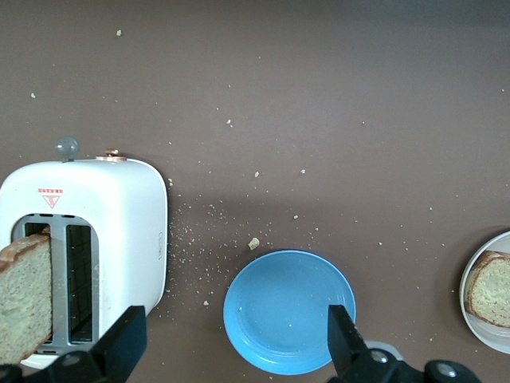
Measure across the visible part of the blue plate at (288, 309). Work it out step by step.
Physical span: about 19.6 cm
Opposite edges: (254, 365), (320, 258)
Span in the image = sqrt((320 - 254)^2 + (365 - 258)^2) = 126 px
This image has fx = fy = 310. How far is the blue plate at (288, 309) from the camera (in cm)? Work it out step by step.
Depth = focal length * physical span / span in the image = 310 * 19.6 / 126 = 48.2 cm
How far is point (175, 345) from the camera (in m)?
0.491
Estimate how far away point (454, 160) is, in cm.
45.2
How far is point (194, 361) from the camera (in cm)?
49.5
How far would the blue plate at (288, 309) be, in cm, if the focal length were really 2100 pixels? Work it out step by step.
Depth = focal length * physical span / span in the image = 2100 * 19.6 / 126 = 326.7 cm
